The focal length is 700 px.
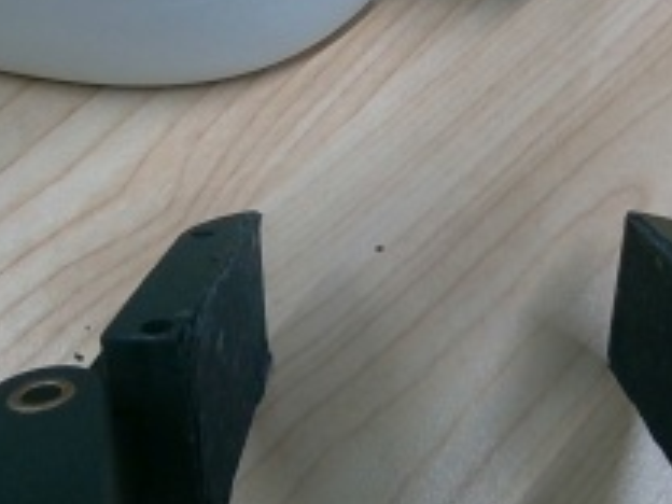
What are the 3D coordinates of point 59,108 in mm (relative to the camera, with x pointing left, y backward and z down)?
(50, -133, -26)

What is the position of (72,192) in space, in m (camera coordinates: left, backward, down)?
(0.045, -0.125, -0.010)

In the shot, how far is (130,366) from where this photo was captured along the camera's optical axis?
0.070 meters

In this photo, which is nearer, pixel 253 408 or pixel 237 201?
pixel 253 408

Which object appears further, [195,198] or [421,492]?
[195,198]

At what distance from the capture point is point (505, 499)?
0.318 ft

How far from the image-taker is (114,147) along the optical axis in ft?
0.423

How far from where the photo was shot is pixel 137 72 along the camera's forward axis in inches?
5.01

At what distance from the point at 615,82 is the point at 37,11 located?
102 mm

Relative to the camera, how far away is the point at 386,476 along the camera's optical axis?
0.326ft

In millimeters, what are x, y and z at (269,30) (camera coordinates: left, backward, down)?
(11, -123, -38)

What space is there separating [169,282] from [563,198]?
0.072 metres

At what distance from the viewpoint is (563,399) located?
4.07 inches

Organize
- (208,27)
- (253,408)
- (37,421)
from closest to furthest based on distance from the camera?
(37,421) → (253,408) → (208,27)

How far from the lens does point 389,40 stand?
5.45 inches

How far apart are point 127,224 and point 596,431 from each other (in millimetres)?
82

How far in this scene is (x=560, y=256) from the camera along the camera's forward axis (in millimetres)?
115

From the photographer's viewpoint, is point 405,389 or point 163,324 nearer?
point 163,324

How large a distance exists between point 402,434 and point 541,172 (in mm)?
53

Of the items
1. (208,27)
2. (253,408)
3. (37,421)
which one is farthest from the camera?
(208,27)

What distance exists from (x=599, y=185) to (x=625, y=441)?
45mm

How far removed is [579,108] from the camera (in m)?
0.129

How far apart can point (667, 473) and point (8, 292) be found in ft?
0.346
